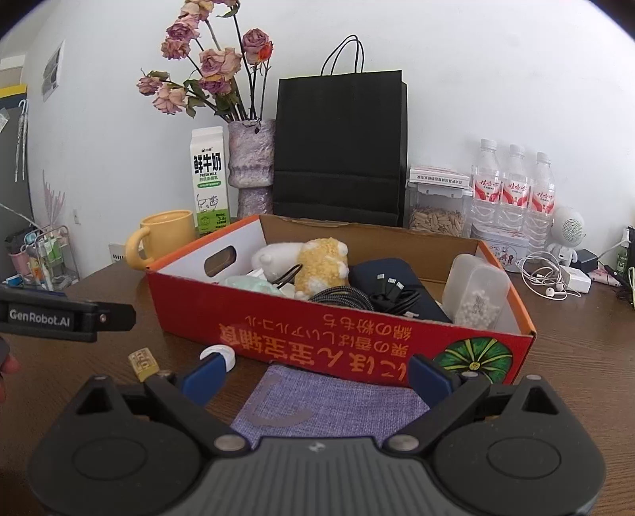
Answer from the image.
<question>Order the dark blue pouch at x=391, y=266 and the purple woven cloth at x=337, y=405 by distance to the camera: which is closest?</question>
<answer>The purple woven cloth</answer>
<question>Which is nearer to the camera, would you say: the white-and-yellow plush toy at x=313, y=258 or pixel x=349, y=111?</question>
<answer>The white-and-yellow plush toy at x=313, y=258</answer>
<question>Measured from the camera, is pixel x=343, y=205 farther than pixel x=377, y=235? Reply YES or NO.</question>
<answer>YES</answer>
